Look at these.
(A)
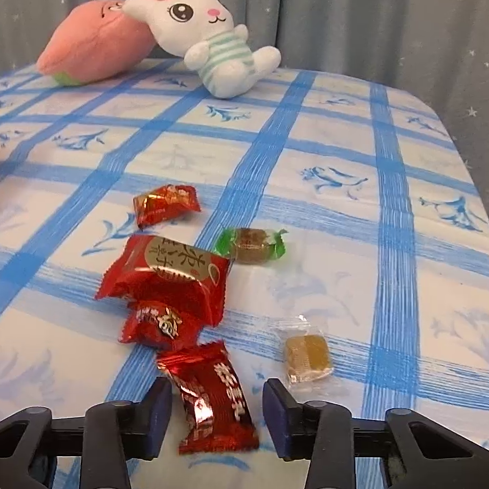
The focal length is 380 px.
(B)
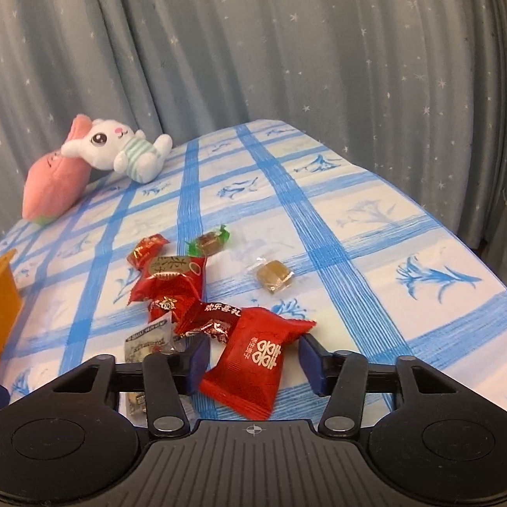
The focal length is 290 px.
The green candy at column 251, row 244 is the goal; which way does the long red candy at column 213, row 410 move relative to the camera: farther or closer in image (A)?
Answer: Farther.
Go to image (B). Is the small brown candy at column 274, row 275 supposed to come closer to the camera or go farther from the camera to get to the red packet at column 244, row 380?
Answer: Closer.
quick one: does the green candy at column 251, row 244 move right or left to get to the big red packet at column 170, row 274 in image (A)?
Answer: Left.
